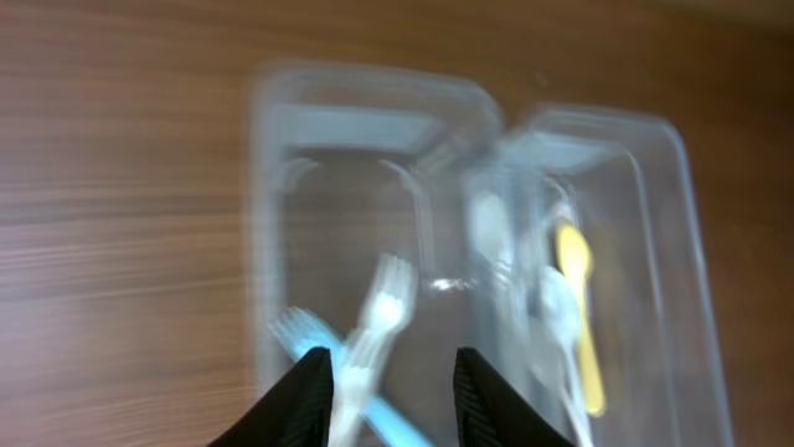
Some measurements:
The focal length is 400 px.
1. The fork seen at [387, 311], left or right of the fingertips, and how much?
left: 0.007 meters
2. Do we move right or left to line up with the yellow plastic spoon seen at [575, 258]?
right
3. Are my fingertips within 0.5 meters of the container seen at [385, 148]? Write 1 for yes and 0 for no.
1
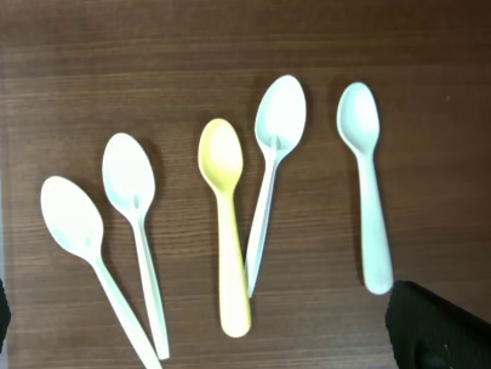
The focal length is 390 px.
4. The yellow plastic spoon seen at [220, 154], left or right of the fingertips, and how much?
right: 0.016 meters
